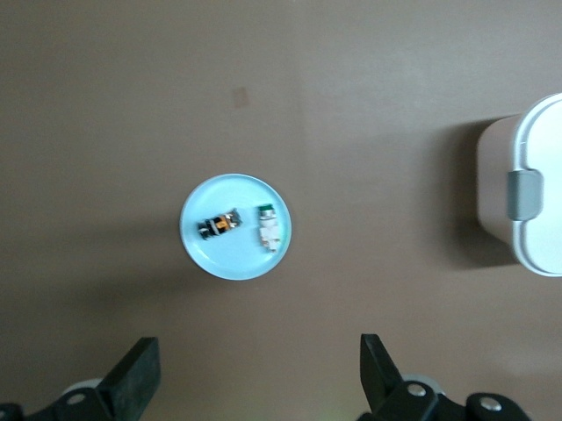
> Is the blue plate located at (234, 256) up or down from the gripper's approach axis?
down
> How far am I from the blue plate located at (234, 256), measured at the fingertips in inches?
17.5 inches
